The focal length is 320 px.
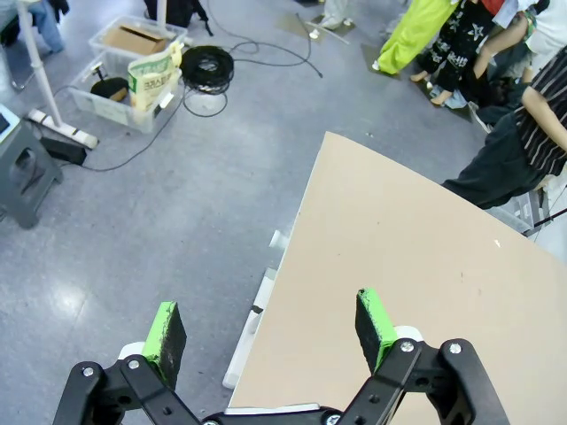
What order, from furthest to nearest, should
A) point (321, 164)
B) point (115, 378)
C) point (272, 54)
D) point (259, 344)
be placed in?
point (272, 54) → point (321, 164) → point (259, 344) → point (115, 378)

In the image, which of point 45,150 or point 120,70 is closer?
point 45,150

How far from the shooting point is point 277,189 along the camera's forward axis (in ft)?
5.30

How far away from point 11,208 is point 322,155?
4.609 ft

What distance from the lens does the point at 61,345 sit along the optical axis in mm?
1068

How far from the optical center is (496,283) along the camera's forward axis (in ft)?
1.79

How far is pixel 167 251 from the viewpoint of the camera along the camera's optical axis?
1350 millimetres

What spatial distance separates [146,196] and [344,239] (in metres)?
1.23

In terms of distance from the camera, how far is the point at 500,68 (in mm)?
2469

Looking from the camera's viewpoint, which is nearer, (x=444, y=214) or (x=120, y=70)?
(x=444, y=214)

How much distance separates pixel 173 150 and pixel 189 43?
0.94 meters

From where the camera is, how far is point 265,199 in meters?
1.58

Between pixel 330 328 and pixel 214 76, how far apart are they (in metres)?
1.75

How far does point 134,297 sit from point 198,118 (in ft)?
3.36

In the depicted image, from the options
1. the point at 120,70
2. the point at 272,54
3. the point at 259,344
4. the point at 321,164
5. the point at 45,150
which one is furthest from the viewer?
the point at 272,54

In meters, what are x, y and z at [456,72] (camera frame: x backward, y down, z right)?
(-2.205, -1.309, 1.391)

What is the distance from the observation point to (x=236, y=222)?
1487 mm

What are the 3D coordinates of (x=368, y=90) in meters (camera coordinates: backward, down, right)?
(-2.167, -1.019, 0.576)

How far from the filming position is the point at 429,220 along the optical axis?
0.56 meters

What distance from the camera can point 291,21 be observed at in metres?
2.33

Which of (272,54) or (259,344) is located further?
(272,54)

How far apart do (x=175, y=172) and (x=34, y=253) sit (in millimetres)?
823

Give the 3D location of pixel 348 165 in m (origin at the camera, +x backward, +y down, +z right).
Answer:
(-0.553, -0.113, 0.104)
